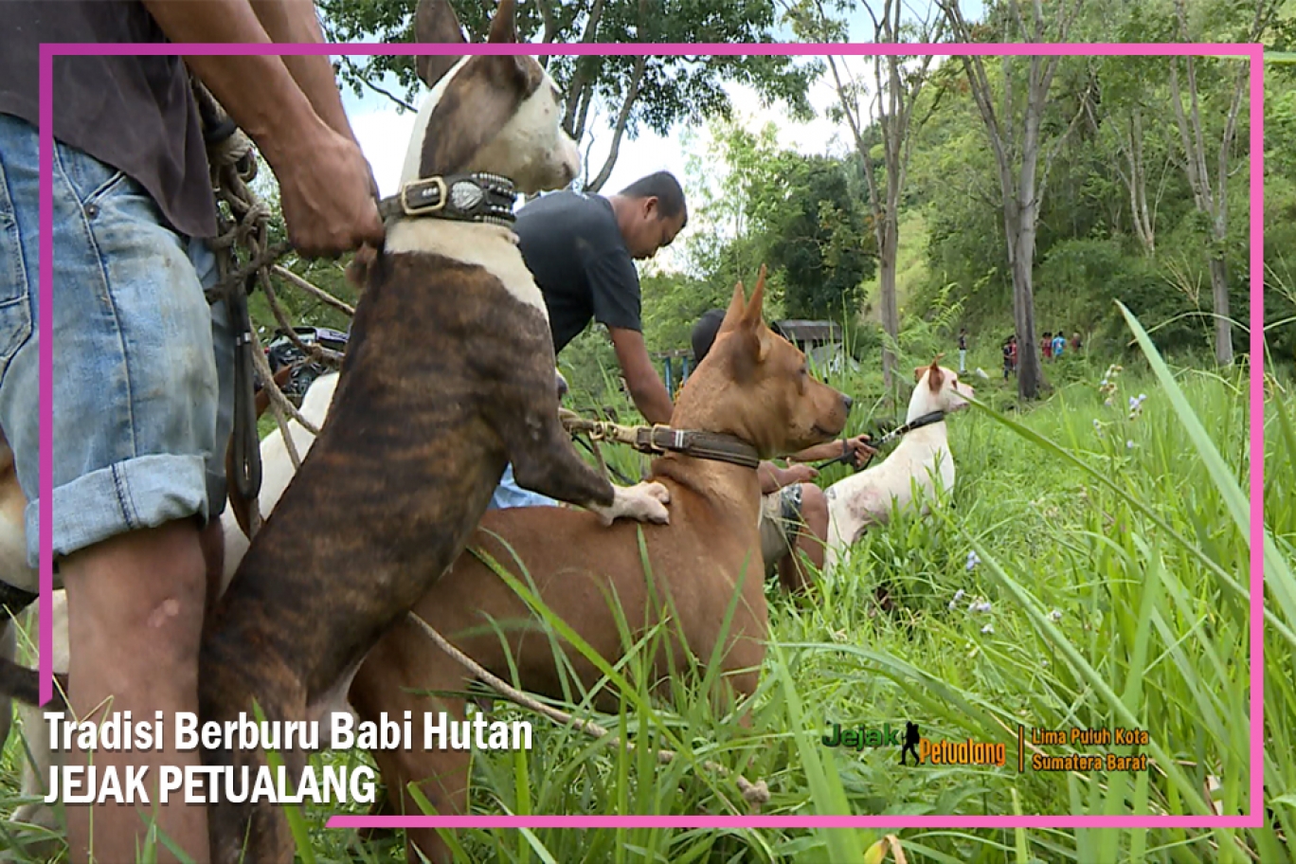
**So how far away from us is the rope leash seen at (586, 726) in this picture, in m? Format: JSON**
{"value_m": 2.08}

